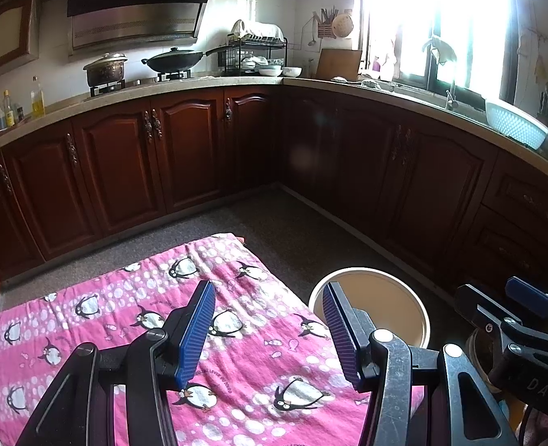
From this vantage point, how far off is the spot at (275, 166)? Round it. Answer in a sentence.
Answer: The depth is 170 cm.
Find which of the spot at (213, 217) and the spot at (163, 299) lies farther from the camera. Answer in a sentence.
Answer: The spot at (213, 217) is more distant.
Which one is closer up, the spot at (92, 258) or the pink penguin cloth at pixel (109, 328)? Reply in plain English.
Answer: The pink penguin cloth at pixel (109, 328), by the look of it.
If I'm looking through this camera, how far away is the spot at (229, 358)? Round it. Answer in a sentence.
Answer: The spot at (229, 358) sits about 29 cm away.
